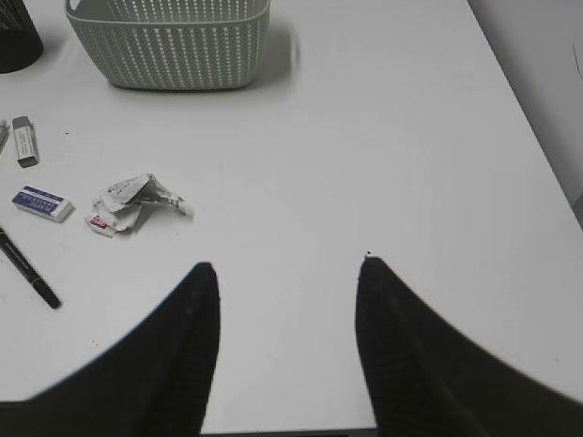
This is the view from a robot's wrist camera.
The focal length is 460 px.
what depth is the point at (271, 54) at
A: 989 mm
B: 543 mm
C: 298 mm
Answer:
B
Based on this photo, what's the distance between the point at (456, 405) and the point at (271, 54)?
A: 530 mm
B: 2399 mm
C: 877 mm
D: 1450 mm
Answer:
A
Which is at a greater distance from the camera, the point at (566, 41) or the point at (512, 224)?
A: the point at (512, 224)
B: the point at (566, 41)
Answer:
B
Estimate the camera's range to the point at (16, 360).
A: 335 mm
B: 187 mm
Answer:
A
Am I right that the point at (388, 232) is closer to the camera than the point at (456, 405), or not?
A: No
B: Yes
Answer:
A
